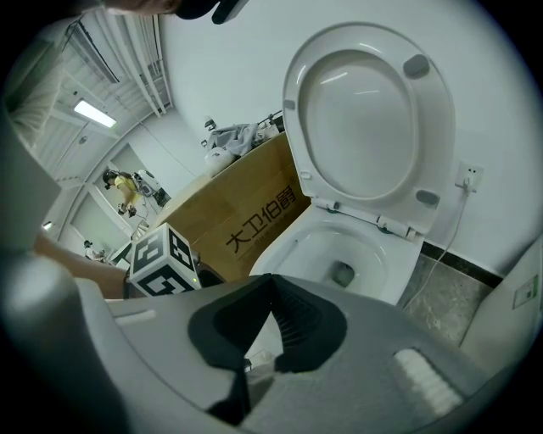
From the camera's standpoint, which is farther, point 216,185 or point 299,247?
point 299,247

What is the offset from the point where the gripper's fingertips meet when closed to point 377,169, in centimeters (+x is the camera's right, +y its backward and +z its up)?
(21.0, -9.0, 14.0)

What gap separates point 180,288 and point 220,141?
57.0 cm

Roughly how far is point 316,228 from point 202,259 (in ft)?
1.347

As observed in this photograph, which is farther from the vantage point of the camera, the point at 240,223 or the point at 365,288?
the point at 240,223

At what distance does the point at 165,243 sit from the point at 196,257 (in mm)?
79

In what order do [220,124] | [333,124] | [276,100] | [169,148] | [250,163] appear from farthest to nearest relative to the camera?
[169,148], [220,124], [276,100], [250,163], [333,124]

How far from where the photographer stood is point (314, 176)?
0.347 meters

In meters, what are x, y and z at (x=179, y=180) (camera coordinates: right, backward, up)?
(-2.440, -2.973, 0.931)

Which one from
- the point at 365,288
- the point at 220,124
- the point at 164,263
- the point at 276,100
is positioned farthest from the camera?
the point at 220,124

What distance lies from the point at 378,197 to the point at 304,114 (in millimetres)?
245

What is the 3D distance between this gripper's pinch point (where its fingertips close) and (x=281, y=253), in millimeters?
306

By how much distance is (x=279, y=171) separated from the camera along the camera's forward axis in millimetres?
464

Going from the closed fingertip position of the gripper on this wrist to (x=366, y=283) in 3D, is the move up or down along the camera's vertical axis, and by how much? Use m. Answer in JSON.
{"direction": "down", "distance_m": 0.138}

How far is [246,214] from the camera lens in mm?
451

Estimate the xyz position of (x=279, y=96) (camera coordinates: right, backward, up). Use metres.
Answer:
(0.043, -0.474, 0.555)

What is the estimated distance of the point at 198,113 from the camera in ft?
4.479

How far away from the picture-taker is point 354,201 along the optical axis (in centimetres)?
28.5

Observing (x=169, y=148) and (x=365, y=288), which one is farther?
(x=169, y=148)

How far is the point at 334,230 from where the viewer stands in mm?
386

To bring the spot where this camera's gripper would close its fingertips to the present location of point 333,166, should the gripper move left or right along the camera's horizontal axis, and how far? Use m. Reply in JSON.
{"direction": "right", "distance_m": 0.162}

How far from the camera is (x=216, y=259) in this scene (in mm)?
440

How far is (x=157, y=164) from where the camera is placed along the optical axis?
2.572 metres

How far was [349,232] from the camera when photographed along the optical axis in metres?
0.339

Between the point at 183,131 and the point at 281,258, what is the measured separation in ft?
12.507

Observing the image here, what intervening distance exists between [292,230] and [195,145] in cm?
361.2

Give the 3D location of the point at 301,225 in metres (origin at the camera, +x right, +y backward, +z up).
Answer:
(0.103, -0.417, -0.034)
